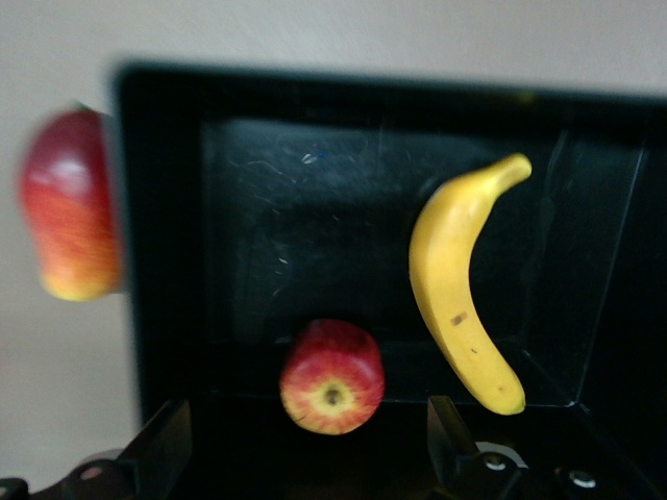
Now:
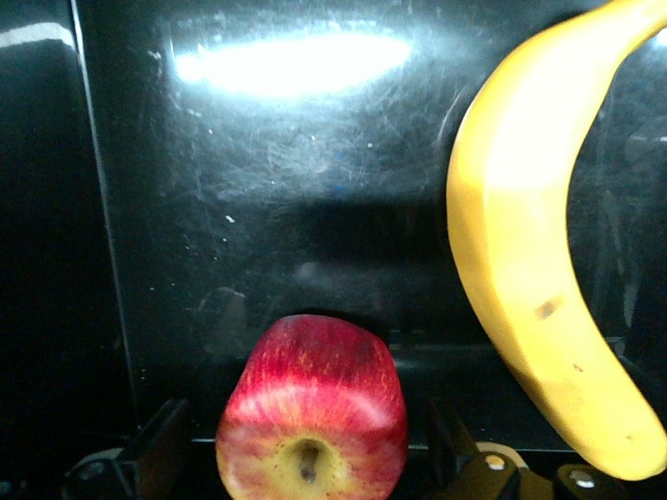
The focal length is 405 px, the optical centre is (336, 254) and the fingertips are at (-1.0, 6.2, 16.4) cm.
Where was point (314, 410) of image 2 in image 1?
[338, 368]
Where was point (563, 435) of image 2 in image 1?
[467, 389]
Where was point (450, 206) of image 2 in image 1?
[410, 261]
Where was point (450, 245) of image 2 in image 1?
[411, 282]
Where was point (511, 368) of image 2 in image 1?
[440, 351]
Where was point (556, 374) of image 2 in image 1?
[462, 354]
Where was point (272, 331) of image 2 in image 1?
[309, 328]
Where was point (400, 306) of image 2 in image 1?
[378, 314]
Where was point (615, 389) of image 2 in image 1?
[493, 362]
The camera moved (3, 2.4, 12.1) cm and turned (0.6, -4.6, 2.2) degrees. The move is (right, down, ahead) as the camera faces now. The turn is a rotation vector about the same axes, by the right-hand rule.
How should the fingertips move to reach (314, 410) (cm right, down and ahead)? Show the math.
Same point in image 1: (338, 368)
Lens distortion: small
Without the rotation = (338, 368) rotated by (-0.6, 4.6, -2.2) degrees = (375, 372)
Shift in x = 375 − 314 = 61 px
Pixels from centre = 375 − 336 = 39 px
Depth = (focal length × move right − pixels from centre × move ahead) / shift = (405 × 3 − 39 × 12.1) / 61 = (1215 − 471.9) / 61 = 743.1 / 61 = 12.2 cm
Right of the camera = (x − centre x) × depth / focal length = (314 − 336) × 12.2 / 405 = -0.7 cm
Down from the camera = (y − centre y) × depth / focal length = (410 − 254) × 12.2 / 405 = 4.7 cm
From the fingertips = (right, down, depth) − fingertips = (-0.7, 4.7, 12.2) − (-1.0, 6.2, 16.4) = (0.3, -1.5, -4.2) cm
Between the fingers? no
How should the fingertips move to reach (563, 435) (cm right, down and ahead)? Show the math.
Same point in image 1: (467, 389)
Lens distortion: small
Without the rotation = (467, 389) rotated by (-0.6, 4.6, -2.2) degrees = (510, 392)
Shift in x = 510 − 563 = -53 px
Pixels from centre = 510 − 336 = 174 px
Depth = (focal length × move right − pixels from centre × move ahead) / shift = (405 × 3 − 174 × 12.1) / (-53) = (1215 − 2105.4) / (-53) = -890.4 / (-53) = 16.8 cm
Right of the camera = (x − centre x) × depth / focal length = (563 − 336) × 16.8 / 405 = 9.4 cm
Down from the camera = (y − centre y) × depth / focal length = (435 − 254) × 16.8 / 405 = 7.5 cm
From the fingertips = (right, down, depth) − fingertips = (9.4, 7.5, 16.8) − (-1.0, 6.2, 16.4) = (10.4, 1.3, 0.4) cm
Between the fingers? no
